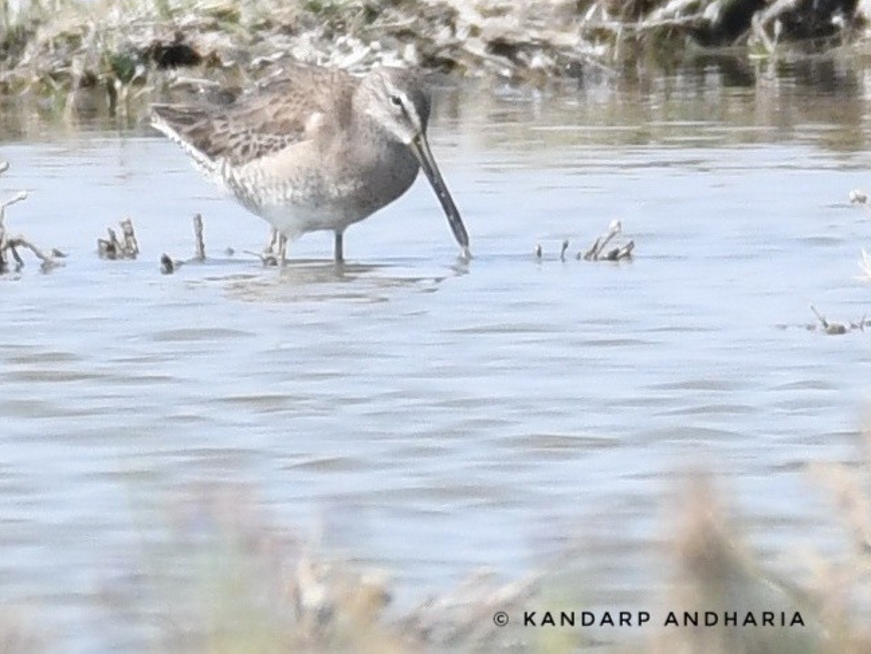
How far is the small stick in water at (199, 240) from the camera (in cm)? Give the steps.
Edge pixels: (197, 213), (201, 261)
Actual size ≈ 15.4 cm
Size in pixels = √((201 - 197)² + (261 - 213)²) = 48 px
Focal length ≈ 3270 px
Distance = focal length × actual size / size in pixels = 3270 × 15.4 / 48 = 1049.1 cm
